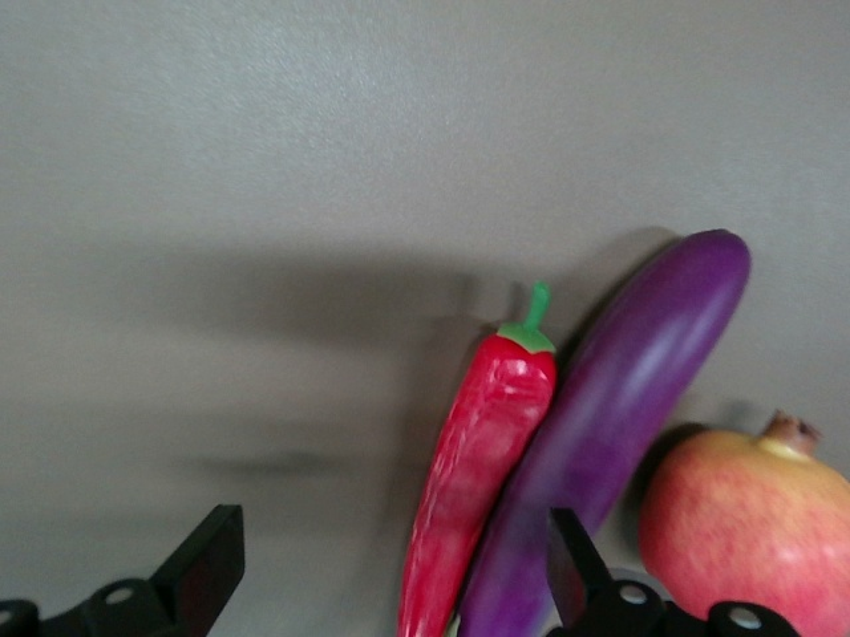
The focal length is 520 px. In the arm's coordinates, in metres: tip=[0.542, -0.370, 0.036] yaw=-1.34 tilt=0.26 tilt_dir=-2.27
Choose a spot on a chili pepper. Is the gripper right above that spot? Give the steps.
Chili pepper: at (502, 398)
Going straight down, the gripper lands at: (386, 454)
Error right in the image ≈ 0.041 m
Error up in the image ≈ 0.029 m
Image right, in the arm's axes = (cos(yaw), sin(yaw)) = (cos(-1.34), sin(-1.34)) = (0.229, -0.973)
Image up, in the arm's axes = (-sin(yaw), cos(yaw)) = (0.973, 0.229)
Move = error right × image right + error up × image up = 0.041 × (0.229, -0.973) + 0.029 × (0.973, 0.229) = (0.038, -0.033) m
New position = tip + move = (0.542, -0.370) + (0.038, -0.033) = (0.580, -0.403) m
Length of the move = √(0.038² + (-0.033)²) = 0.050 m
Lined up (within 0.02 m)? 0.050 ≥ 0.02, so no
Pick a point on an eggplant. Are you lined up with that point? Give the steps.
Eggplant: at (639, 357)
Going straight down, the gripper lands at: (386, 454)
Error right in the image ≈ 0.085 m
Error up in the image ≈ 0.045 m
Image right, in the arm's axes = (cos(yaw), sin(yaw)) = (cos(-1.34), sin(-1.34)) = (0.229, -0.973)
Image up, in the arm's axes = (-sin(yaw), cos(yaw)) = (0.973, 0.229)
Move = error right × image right + error up × image up = 0.085 × (0.229, -0.973) + 0.045 × (0.973, 0.229) = (0.063, -0.072) m
New position = tip + move = (0.542, -0.370) + (0.063, -0.072) = (0.605, -0.442) m
Length of the move = √(0.063² + (-0.072)²) = 0.096 m
Lined up (within 0.02 m)? 0.096 ≥ 0.02, so no
